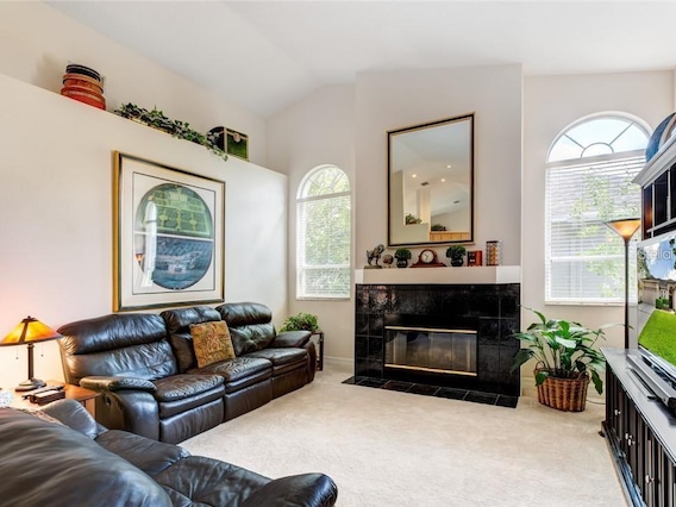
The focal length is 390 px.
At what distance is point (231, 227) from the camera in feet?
16.6

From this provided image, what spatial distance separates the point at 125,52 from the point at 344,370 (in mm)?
4638

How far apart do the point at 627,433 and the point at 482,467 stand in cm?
90

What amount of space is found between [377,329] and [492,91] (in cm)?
313

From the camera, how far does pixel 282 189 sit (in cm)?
601

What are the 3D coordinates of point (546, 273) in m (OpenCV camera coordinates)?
(2.40, 0.23, 4.59)

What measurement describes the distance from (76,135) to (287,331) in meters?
3.30

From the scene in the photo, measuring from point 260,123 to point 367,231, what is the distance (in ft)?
8.53

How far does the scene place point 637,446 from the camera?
223 cm

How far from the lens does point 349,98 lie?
5.65m

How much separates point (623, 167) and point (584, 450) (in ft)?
10.1

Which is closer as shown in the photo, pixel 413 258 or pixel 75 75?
pixel 75 75

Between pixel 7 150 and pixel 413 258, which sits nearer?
pixel 7 150

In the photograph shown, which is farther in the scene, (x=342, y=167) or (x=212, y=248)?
(x=342, y=167)

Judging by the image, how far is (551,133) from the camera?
4601mm

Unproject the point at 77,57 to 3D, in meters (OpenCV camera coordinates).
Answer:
(-2.53, -1.90, 3.69)

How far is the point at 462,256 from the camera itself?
15.1 ft

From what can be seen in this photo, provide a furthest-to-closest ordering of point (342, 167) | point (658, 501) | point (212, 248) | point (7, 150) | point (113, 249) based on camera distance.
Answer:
point (342, 167) > point (212, 248) > point (113, 249) > point (7, 150) > point (658, 501)

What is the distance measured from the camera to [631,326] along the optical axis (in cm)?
372

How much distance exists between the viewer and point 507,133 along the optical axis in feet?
14.7

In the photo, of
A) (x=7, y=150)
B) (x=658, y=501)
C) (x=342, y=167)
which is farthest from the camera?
(x=342, y=167)

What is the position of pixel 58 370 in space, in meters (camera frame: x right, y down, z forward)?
(-2.38, 1.00, 3.23)

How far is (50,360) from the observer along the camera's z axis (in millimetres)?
3182
